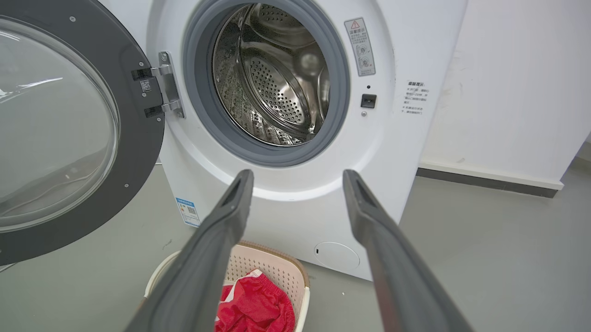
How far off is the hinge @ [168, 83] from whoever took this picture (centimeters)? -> It's roughly 48.2 centimeters from the lens.
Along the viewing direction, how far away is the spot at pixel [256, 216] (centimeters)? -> Around 59.2 centimeters.
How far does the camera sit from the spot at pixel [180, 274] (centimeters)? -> Maybe 6.4 centimeters.
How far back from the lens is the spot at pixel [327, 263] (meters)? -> 0.601 meters.
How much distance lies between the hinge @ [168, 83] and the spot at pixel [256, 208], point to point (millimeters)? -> Just about 341 millimeters.
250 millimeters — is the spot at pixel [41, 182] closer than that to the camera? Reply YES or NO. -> NO
